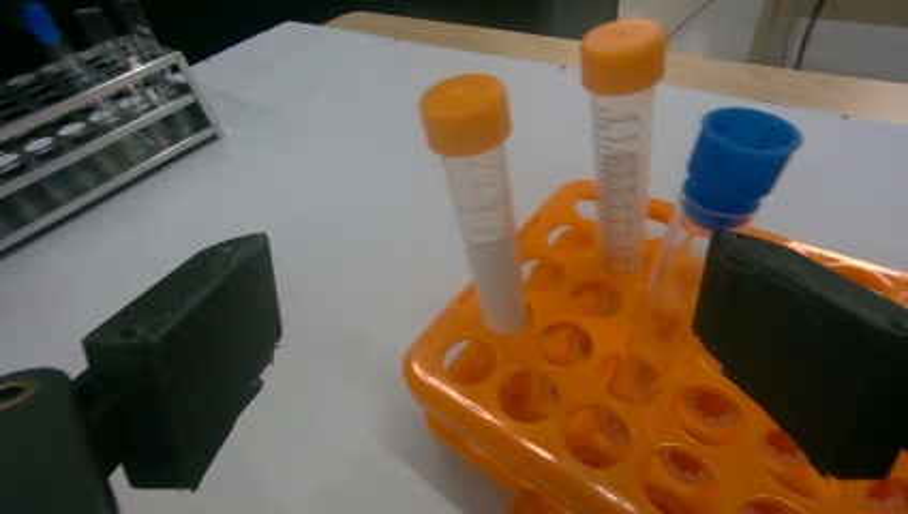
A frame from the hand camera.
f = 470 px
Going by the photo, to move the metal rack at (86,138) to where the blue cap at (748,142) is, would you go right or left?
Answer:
right
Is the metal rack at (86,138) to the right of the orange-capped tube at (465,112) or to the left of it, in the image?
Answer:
left
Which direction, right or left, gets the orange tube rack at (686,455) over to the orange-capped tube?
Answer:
left
